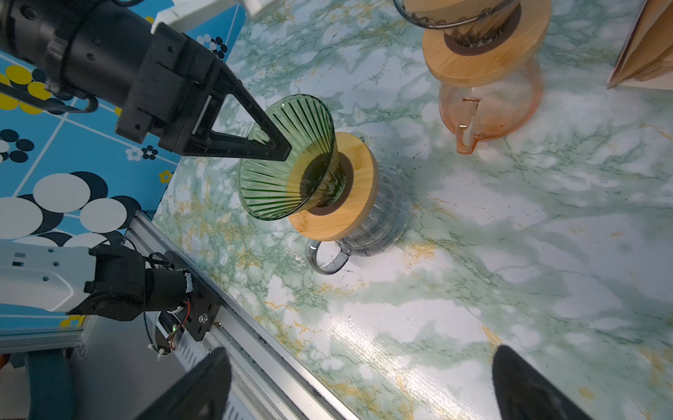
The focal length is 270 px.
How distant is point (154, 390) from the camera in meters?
0.482

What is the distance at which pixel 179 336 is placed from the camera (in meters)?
0.481

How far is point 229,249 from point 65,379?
19.24 inches

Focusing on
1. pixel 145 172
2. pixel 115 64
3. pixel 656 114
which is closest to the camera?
pixel 115 64

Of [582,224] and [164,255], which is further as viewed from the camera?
[164,255]

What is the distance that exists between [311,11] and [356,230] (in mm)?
473

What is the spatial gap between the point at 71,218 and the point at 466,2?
80.3 centimetres

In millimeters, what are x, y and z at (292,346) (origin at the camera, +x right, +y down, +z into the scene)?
(-55, 167, 355)

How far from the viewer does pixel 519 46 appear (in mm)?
192

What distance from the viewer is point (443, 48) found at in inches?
8.98

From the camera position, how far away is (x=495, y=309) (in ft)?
0.788

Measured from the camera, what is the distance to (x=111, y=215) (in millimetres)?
670

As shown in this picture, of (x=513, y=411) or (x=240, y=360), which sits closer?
(x=513, y=411)

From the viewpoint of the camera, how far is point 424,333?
0.270 meters

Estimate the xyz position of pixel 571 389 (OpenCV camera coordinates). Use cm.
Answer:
(18.8, 13.7, 19.8)

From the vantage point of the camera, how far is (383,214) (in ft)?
0.909

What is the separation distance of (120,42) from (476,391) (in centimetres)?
36.2

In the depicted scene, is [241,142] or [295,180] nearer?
[241,142]

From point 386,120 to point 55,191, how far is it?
2.225 feet

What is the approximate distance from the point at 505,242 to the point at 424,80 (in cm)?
22.2

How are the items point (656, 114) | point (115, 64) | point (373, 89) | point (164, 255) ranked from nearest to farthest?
1. point (115, 64)
2. point (656, 114)
3. point (373, 89)
4. point (164, 255)

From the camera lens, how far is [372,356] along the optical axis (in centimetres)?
29.4

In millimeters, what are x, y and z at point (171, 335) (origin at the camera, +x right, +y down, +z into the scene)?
(-272, 197, 474)
